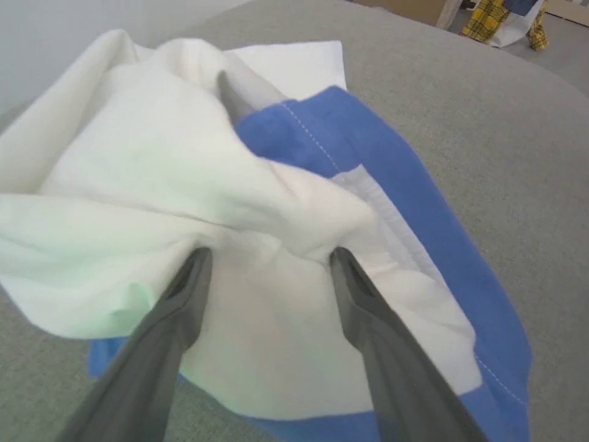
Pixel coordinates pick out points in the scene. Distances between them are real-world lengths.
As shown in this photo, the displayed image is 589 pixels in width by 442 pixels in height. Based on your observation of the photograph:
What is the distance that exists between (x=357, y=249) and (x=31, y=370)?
150mm

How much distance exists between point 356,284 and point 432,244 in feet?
0.235

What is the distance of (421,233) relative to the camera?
0.470 feet

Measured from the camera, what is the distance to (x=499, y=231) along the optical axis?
0.210m

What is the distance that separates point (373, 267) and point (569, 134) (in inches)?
12.17

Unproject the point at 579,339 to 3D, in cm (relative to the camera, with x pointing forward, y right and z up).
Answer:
(17.4, 16.4, -6.8)

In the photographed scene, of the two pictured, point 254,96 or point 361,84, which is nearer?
point 254,96

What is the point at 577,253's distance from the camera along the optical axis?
20.8cm

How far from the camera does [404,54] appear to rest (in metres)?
0.371

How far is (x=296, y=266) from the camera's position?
0.362ft

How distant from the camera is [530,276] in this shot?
19.2 cm

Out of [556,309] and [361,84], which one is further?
[361,84]

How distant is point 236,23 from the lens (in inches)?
15.38

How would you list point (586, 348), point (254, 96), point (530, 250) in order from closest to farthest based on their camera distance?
1. point (254, 96)
2. point (586, 348)
3. point (530, 250)

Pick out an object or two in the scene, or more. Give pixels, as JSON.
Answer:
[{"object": "yellow plaid cloth", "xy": [483, 21]}]

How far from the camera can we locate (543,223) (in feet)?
0.720

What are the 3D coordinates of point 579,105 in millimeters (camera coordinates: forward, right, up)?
(333, 319, 129)

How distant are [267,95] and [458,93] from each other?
27.8 cm
